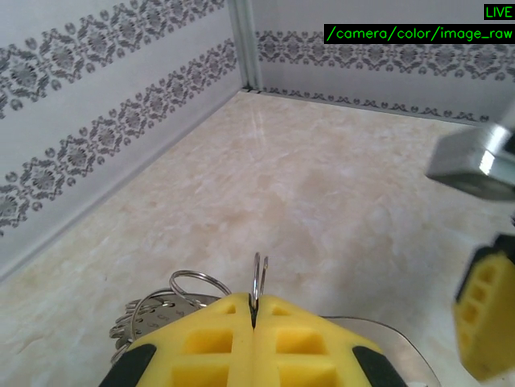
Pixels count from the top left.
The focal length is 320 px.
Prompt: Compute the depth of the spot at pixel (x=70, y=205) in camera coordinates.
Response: ~50.6 cm

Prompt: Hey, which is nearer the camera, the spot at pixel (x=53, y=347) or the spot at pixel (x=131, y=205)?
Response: The spot at pixel (x=53, y=347)

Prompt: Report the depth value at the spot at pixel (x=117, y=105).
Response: ~53.4 cm

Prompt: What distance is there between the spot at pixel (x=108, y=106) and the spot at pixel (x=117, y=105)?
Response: ~1.8 cm

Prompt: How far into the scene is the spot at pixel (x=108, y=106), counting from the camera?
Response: ~52.0 cm

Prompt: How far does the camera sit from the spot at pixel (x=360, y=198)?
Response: ~43.5 cm

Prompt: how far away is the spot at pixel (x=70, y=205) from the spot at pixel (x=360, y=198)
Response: ~44.7 cm

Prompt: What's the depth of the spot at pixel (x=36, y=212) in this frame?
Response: ~46.7 cm

